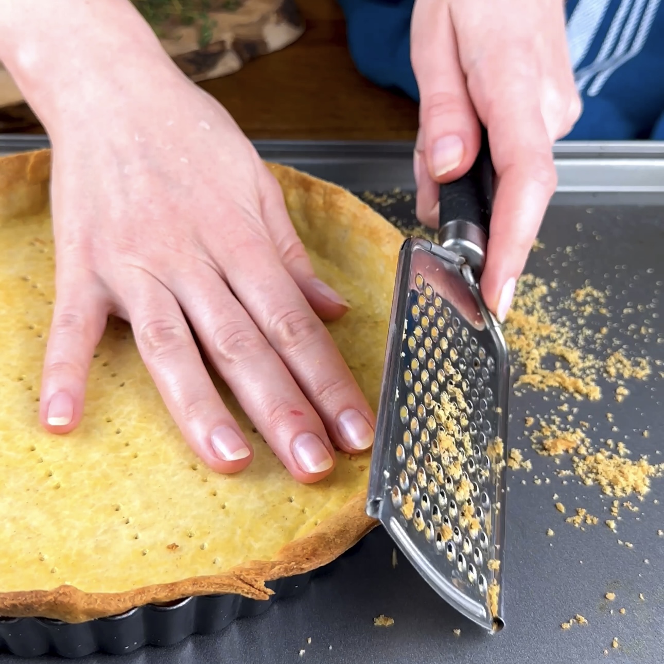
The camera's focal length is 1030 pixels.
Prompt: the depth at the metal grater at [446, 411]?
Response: Approximately 0.390 metres.

